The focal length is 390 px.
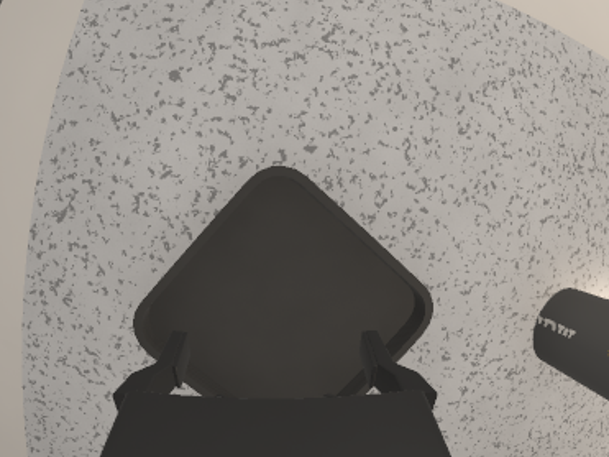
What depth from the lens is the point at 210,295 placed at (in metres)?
0.19

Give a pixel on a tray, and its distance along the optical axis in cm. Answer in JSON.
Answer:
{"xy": [283, 296], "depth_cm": 19.8}

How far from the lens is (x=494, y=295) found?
0.717 feet

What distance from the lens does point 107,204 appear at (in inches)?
7.22

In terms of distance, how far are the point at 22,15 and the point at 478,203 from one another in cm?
29.1

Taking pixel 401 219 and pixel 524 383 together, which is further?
pixel 524 383

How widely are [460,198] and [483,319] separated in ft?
0.25

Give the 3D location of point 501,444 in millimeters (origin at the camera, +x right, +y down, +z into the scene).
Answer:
(146, 161, 236)

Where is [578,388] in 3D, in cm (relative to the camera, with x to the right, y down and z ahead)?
(21.6, 13.1, 24.2)

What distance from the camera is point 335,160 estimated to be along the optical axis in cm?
19.6

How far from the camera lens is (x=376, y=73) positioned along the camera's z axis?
194mm

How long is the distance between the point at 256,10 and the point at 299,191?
9.8cm

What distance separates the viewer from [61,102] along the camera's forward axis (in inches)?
6.83

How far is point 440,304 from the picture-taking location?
214 millimetres

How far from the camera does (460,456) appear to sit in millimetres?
231

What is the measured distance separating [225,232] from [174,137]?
54 mm
